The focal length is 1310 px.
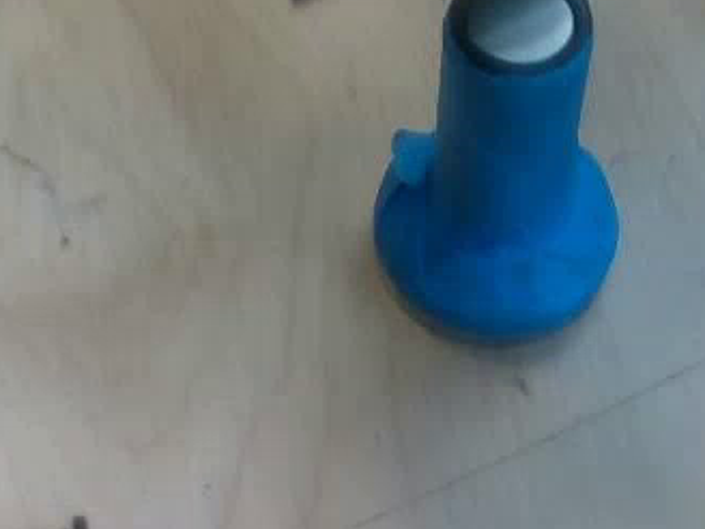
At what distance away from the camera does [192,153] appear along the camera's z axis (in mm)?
294

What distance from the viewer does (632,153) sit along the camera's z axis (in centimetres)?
29.1

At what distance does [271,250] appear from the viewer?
28.0 cm

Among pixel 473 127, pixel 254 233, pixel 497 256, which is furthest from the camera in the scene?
pixel 254 233

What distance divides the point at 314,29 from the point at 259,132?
0.032 m

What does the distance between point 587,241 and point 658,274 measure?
23mm

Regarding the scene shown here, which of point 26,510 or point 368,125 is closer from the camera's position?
point 26,510

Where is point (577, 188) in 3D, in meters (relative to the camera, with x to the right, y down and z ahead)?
(0.044, -0.015, 0.260)

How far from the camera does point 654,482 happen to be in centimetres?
25.2

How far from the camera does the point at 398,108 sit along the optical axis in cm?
29.9

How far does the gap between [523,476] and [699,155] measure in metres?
0.087

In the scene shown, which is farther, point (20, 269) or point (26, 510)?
point (20, 269)

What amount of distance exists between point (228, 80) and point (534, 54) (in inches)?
4.08

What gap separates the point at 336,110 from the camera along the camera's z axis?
0.299m

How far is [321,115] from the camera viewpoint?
0.979 ft

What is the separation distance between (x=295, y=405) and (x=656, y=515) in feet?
0.243

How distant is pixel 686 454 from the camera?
25.5 cm

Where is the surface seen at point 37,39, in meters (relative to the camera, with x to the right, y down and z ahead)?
(-0.072, -0.051, 0.311)

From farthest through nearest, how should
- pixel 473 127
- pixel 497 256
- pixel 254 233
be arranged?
pixel 254 233
pixel 497 256
pixel 473 127

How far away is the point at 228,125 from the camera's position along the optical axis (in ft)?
0.975

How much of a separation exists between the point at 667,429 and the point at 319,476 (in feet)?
0.229

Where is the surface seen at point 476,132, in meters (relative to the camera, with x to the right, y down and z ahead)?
(0.021, -0.023, 0.229)
